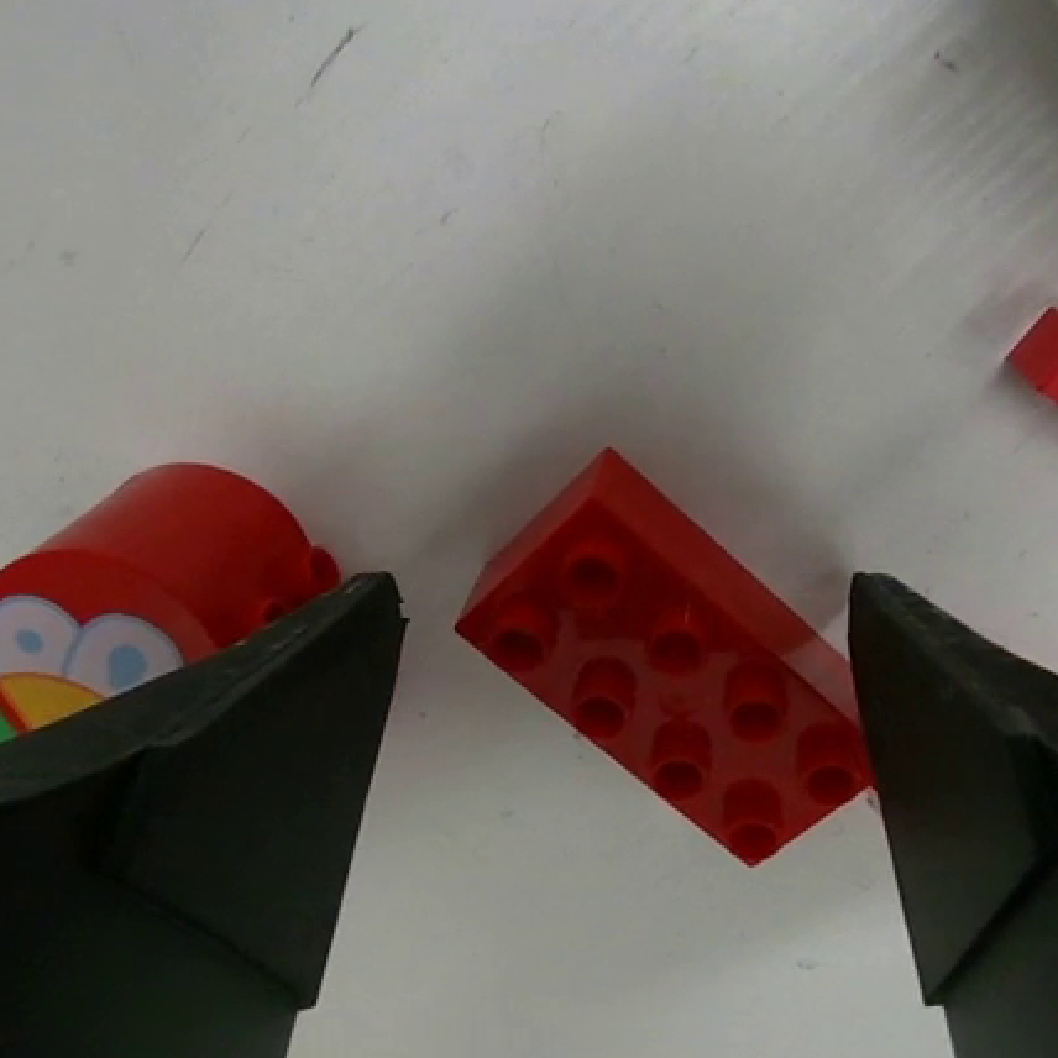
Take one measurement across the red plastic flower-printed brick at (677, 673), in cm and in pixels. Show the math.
Actual size ≈ 3.4 cm
Opposite edges: (607, 752), (757, 584)
Size in the image = √((757 - 607)² + (752 - 584)²) = 225 px
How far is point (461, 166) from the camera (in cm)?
13.4
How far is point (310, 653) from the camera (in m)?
0.115
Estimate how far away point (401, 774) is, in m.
0.179
